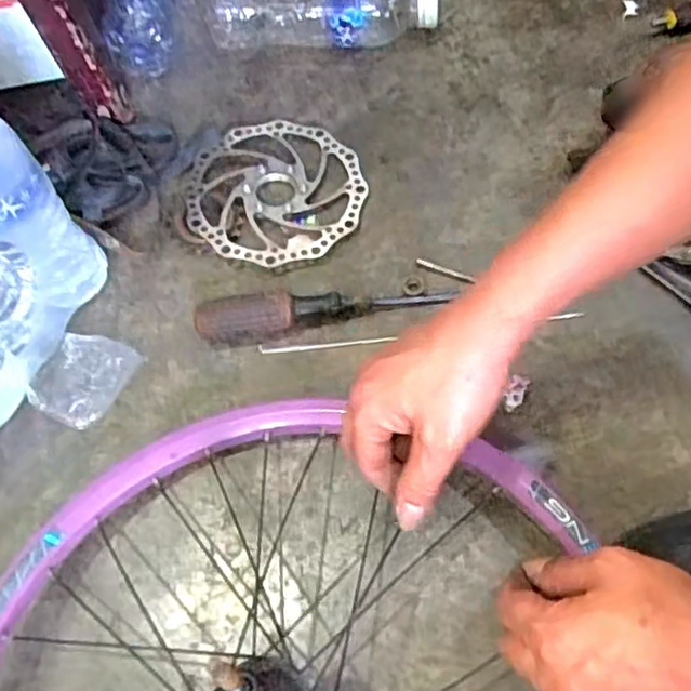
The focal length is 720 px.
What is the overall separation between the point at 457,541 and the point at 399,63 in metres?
0.45

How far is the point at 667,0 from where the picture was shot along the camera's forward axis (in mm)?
687

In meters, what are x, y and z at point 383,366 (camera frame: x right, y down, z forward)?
(0.021, 0.011, 0.397)

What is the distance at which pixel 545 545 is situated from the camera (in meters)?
0.48

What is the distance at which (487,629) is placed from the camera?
18.37 inches

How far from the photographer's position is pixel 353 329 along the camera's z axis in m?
0.57

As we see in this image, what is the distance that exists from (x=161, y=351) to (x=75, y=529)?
151mm

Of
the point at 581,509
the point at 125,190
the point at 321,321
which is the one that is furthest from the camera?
the point at 125,190

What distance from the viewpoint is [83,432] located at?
21.79 inches

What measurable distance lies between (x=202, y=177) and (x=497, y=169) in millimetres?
256

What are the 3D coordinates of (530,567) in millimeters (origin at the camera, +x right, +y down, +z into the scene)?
(108, 130, 418)

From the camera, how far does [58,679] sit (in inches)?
19.17

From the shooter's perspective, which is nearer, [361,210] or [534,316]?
[534,316]

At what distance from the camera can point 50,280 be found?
0.57 meters

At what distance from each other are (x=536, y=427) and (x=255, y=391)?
0.701ft

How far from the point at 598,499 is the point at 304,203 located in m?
0.33

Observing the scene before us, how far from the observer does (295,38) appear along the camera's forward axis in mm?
685

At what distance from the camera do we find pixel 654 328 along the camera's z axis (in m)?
0.54

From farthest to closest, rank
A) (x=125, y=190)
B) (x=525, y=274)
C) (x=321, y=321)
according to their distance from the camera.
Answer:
1. (x=125, y=190)
2. (x=321, y=321)
3. (x=525, y=274)

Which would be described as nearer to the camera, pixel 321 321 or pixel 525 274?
pixel 525 274

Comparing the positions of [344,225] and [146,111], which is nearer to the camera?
[344,225]

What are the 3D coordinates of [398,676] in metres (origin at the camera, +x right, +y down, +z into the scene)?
(0.034, 0.211, 0.461)

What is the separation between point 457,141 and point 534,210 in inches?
3.72
